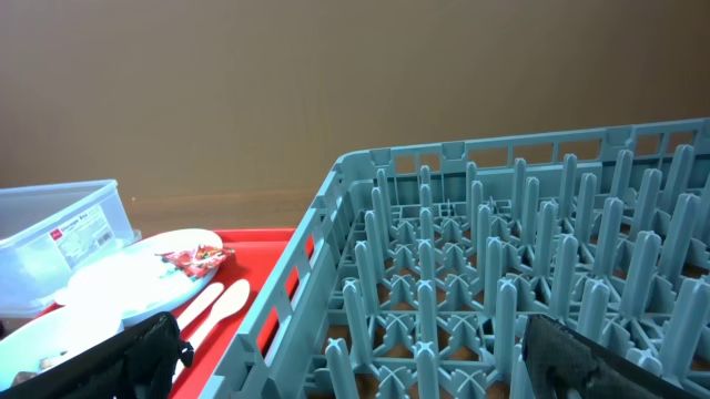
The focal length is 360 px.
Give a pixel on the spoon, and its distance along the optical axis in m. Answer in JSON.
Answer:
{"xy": [216, 305], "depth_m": 0.382}

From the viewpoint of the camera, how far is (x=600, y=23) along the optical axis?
478 mm

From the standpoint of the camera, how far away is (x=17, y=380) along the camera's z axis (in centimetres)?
31.9

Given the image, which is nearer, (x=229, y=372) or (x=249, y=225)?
(x=229, y=372)

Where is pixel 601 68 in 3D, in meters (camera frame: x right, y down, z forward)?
(0.352, -0.184, 0.502)

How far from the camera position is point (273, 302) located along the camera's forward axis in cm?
25.2

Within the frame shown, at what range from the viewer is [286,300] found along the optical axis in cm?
27.3

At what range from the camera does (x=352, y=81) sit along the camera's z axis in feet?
1.871

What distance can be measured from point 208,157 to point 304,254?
449 millimetres

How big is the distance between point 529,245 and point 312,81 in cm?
40.1

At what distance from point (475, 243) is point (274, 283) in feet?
0.780

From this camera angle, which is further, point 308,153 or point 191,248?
point 308,153

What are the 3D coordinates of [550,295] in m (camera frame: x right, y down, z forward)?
(0.180, 0.087, 0.322)

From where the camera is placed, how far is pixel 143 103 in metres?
0.654

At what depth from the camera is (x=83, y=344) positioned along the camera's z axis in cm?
35.8

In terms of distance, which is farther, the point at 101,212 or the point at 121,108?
the point at 121,108

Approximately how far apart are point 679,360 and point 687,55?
450 millimetres

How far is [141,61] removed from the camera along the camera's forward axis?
2.032 feet
